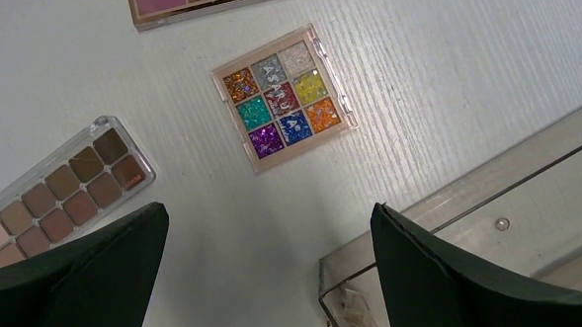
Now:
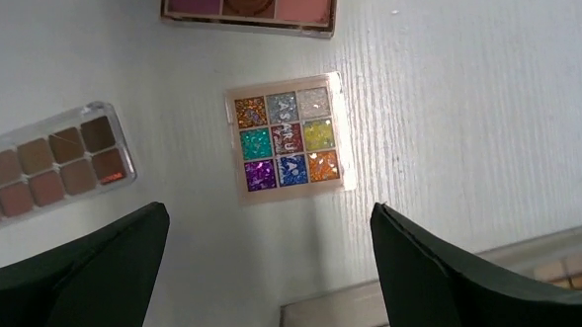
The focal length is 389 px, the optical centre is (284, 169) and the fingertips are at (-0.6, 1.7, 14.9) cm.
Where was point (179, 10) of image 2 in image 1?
[149, 11]
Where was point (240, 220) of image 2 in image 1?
[259, 188]
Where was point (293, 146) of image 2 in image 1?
[288, 104]
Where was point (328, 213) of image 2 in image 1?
[340, 158]
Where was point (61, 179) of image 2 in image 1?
[90, 196]
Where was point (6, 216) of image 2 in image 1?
[53, 243]
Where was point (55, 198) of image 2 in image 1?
[90, 214]
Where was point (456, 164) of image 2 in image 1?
[451, 76]
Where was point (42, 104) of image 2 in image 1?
[56, 134]
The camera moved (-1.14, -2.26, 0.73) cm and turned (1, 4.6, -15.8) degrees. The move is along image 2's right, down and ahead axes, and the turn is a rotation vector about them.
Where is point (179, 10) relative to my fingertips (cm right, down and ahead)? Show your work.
In image 1: (149, 11)
Lens distortion: small
With the camera's turn undone = (149, 11) rotated by (-1, -4.6, 15.8) degrees = (163, -21)
Shift in y = -21 − 10 = -31 px
Pixels from centre = -21 − 169 = -190 px
Depth = (focal length × move down − pixels from centre × move ahead) ÷ shift = (389 × (-2.26) − (-190) × 0.73) ÷ (-31) = (-879.14 − (-138.7)) ÷ (-31) = -740.44 ÷ (-31) = 23.9 cm
Right of the camera ≈ -6.6 cm
Down from the camera ≈ -9.9 cm
Offset = (right, down, depth) − fingertips = (-6.6, -9.9, 23.9) − (-0.6, 1.7, 14.9) = (-6.0, -11.6, 9.0) cm
Is that point where the fingertips would close? no
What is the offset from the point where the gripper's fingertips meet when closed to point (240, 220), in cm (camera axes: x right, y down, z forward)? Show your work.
In image 1: (259, 188)
Lens distortion: small
With the camera's turn undone = (259, 188) rotated by (-1, -4.6, 15.8) degrees = (223, 183)
Shift in y = 183 − 220 = -37 px
Pixels from centre = 183 − 169 = 14 px
Depth = (focal length × move down − pixels from centre × move ahead) ÷ shift = (389 × (-2.26) − 14 × 0.73) ÷ (-37) = (-879.14 − 10.22) ÷ (-37) = -889.36 ÷ (-37) = 24.0 cm
Right of the camera = (x − centre x) × depth ÷ focal length = (240 − 284) × 24.0 ÷ 389 = -2.7 cm
Down from the camera = (y − centre y) × depth ÷ focal length = (220 − 169) × 24.0 ÷ 389 = 3.1 cm
Offset = (right, down, depth) − fingertips = (-2.7, 3.1, 24.0) − (-0.6, 1.7, 14.9) = (-2.1, 1.4, 9.1) cm
Is that point where the fingertips would close? no
